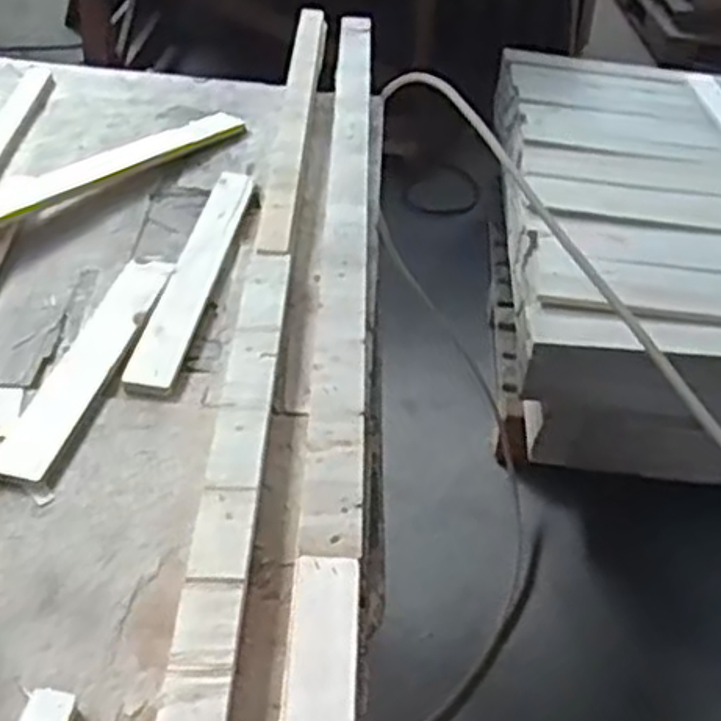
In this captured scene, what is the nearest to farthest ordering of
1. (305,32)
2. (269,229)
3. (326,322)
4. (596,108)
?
1. (326,322)
2. (269,229)
3. (305,32)
4. (596,108)

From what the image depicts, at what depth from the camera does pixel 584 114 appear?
2046mm

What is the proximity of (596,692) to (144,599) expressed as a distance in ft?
2.929

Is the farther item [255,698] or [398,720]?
[398,720]

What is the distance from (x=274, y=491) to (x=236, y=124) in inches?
28.69

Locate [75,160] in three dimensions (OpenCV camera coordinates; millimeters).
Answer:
(-390, -275, 1306)

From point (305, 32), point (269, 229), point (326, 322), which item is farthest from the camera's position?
point (305, 32)

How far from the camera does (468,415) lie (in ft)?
5.802

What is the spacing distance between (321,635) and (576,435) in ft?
3.075

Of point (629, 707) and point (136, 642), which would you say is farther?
point (629, 707)

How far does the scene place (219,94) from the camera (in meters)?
1.502

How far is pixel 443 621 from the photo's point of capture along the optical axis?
145.6cm

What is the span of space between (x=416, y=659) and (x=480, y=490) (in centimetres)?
38.1

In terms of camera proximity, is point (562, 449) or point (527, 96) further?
point (527, 96)

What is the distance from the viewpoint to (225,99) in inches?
58.80

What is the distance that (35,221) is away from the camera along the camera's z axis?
120.3 cm

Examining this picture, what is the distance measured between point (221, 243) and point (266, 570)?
0.495 meters

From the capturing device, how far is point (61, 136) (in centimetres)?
139.5

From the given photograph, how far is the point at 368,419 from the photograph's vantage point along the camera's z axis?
3.248ft

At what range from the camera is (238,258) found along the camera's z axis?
1.172 metres

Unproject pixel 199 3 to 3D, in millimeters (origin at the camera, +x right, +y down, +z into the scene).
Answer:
(-417, -922, 2463)

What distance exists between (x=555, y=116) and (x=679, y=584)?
1000mm

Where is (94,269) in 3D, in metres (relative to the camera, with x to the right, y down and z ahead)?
(-0.321, -0.110, 1.151)
